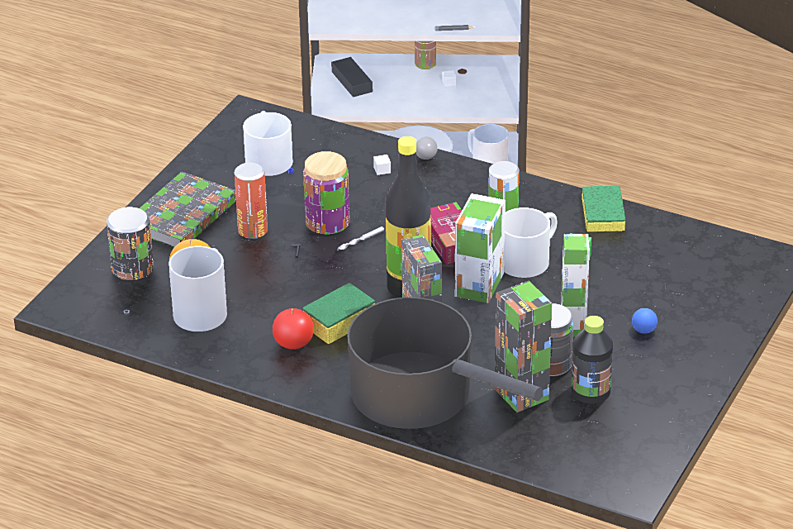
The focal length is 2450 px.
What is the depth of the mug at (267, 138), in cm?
470.6
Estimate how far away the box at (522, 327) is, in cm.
413.4
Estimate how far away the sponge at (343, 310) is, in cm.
431.7
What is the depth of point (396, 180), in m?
4.10
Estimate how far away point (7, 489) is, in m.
5.20
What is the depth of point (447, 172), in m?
4.51
